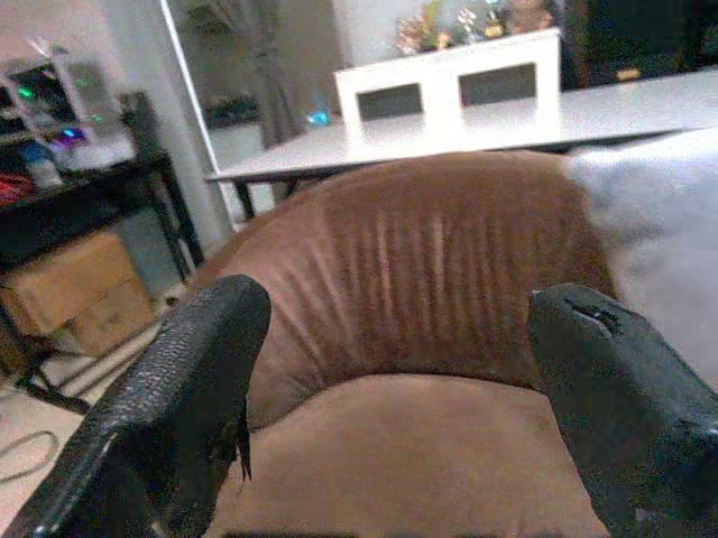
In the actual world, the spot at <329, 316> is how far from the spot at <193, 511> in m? 0.764 m
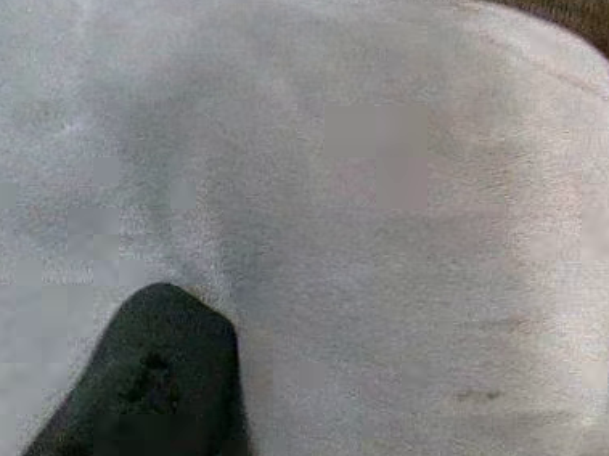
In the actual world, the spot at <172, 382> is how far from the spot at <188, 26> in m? 0.050 m
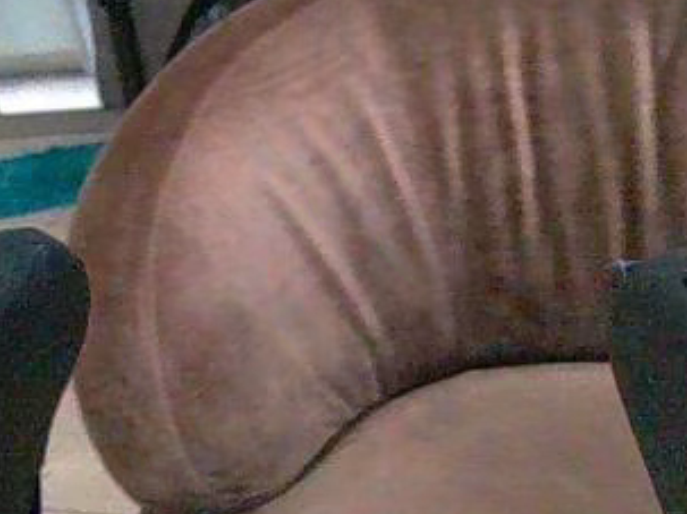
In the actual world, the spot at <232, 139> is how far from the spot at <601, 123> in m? 0.295 m
